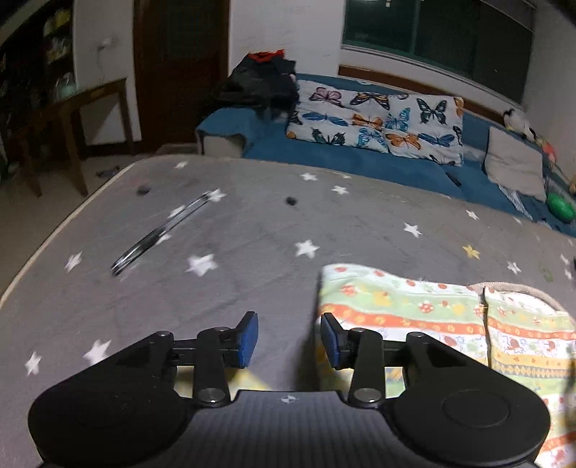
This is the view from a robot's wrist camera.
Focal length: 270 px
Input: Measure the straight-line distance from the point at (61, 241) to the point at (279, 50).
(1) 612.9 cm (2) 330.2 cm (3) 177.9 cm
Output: (3)
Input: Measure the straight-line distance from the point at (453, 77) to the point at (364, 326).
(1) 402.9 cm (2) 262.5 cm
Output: (2)
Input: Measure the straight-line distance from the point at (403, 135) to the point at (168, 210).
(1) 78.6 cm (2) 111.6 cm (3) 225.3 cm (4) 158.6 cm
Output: (4)
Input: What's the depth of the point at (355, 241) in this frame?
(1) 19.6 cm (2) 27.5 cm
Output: (2)
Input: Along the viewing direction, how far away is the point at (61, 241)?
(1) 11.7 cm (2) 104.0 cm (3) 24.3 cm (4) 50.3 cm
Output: (3)
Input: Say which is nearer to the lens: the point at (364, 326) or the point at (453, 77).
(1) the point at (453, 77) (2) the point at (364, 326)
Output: (2)
